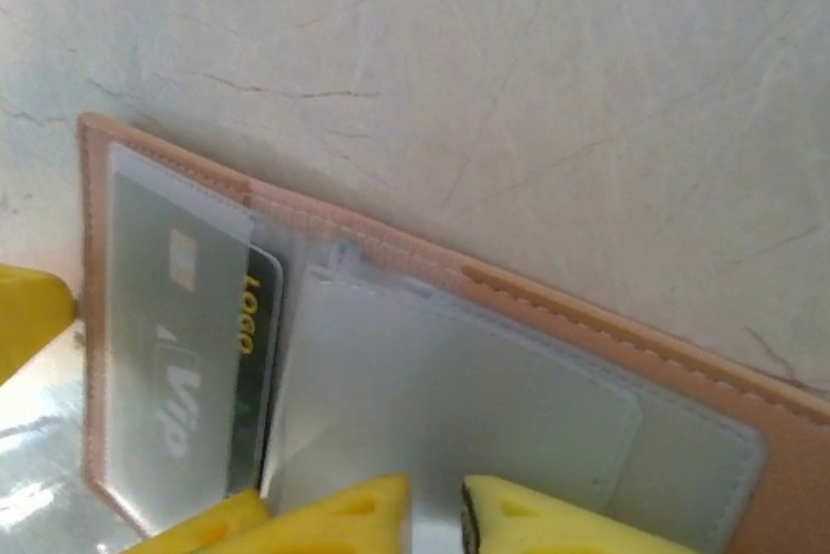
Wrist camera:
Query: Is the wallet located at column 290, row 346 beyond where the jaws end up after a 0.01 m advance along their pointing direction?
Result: Yes
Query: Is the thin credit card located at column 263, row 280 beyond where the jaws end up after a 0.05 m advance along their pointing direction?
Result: No
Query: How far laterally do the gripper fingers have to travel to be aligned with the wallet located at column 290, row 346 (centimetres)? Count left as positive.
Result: 2.6
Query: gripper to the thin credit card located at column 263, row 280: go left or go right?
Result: left
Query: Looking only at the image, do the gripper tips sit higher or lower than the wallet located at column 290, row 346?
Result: Lower
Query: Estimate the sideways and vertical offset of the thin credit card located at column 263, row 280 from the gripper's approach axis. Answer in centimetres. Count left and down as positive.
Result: [3.1, -2.4]
